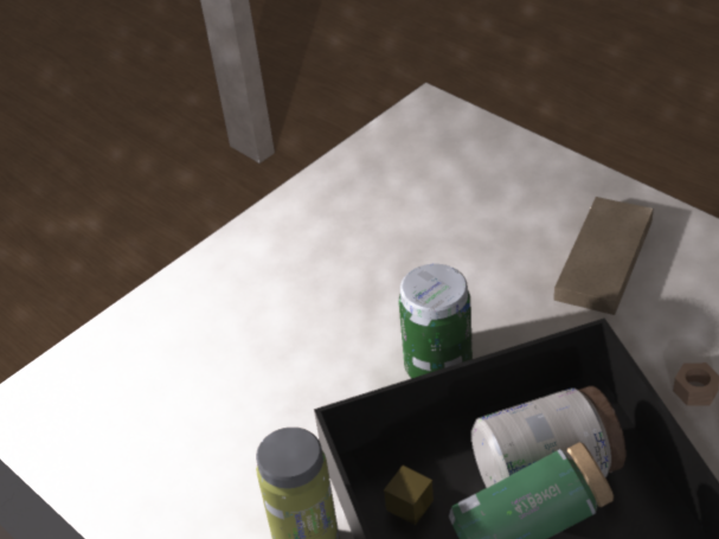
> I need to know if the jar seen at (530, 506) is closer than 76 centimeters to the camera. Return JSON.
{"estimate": false}
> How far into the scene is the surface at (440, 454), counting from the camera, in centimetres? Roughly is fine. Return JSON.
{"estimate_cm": 115}
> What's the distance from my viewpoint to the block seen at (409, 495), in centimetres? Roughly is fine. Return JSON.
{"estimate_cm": 108}
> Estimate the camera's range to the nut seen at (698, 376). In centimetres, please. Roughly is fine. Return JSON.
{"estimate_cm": 119}
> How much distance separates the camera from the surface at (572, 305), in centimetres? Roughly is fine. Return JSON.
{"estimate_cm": 128}
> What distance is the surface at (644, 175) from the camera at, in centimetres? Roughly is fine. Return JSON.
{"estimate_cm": 265}
